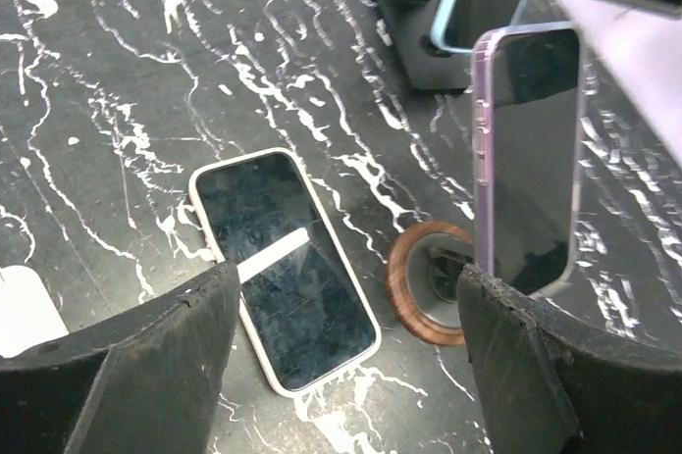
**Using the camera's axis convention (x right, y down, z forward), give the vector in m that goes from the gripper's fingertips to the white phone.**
[-0.041, 0.011, 0.116]

